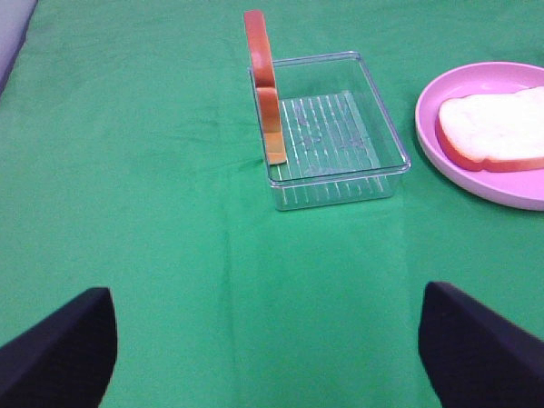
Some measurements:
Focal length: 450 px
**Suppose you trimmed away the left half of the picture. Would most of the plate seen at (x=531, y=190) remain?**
yes

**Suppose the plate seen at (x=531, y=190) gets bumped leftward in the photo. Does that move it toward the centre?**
yes

